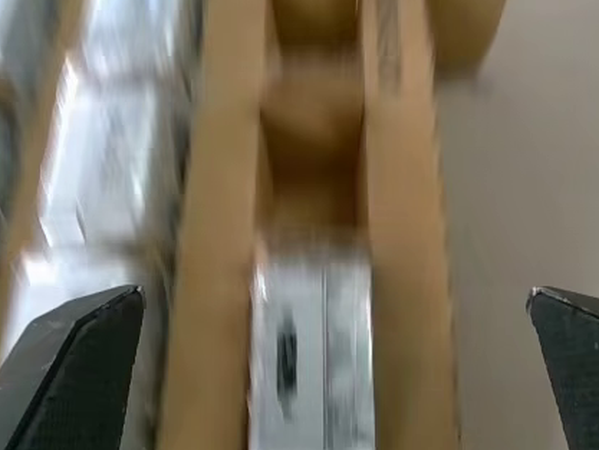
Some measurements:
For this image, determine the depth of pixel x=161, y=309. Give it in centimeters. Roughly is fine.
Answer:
12 cm
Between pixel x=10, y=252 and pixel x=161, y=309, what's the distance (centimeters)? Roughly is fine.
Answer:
4 cm
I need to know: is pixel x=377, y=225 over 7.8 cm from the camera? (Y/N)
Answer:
Y
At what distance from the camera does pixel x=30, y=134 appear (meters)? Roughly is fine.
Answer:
0.14 m
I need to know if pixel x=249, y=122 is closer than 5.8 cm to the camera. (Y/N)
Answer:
N
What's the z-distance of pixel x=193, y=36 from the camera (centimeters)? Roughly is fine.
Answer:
15 cm
